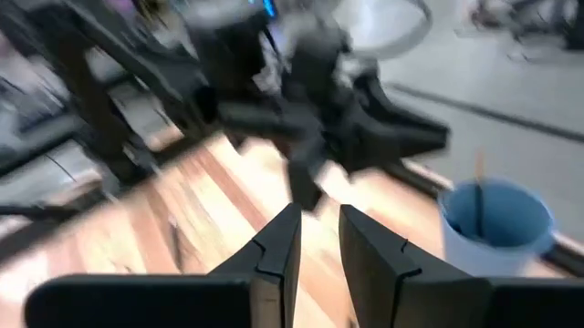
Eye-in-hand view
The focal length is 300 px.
[request] In the wrist camera's image, what's the vertical gap between the blue cup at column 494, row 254 and the gripper's pointing direction in inches?
[reply] Down: 3.9 in.
[request] Which way is the blue cup, left or right of the gripper jaws?
[reply] Right.
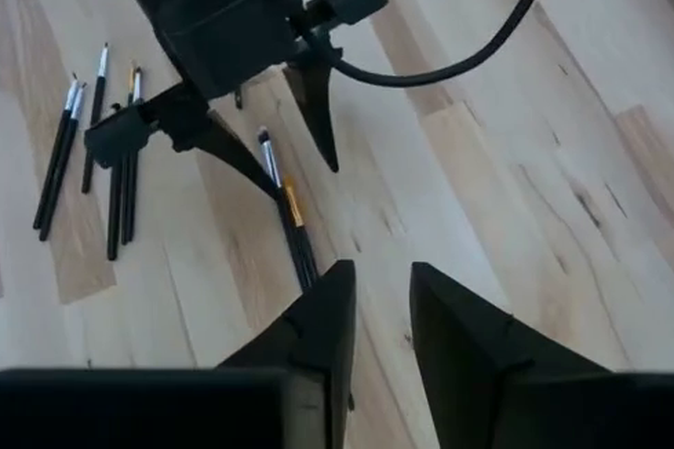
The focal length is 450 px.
[request] In the wrist camera's image, what's the vertical gap between the thin dark paintbrush at column 75, row 84 and the gripper's pointing direction in inches?
[reply] Up: 0.6 in.
[request] Which way is the thin dark paintbrush at column 75, row 84, left or right of the gripper jaws?
[reply] Left.
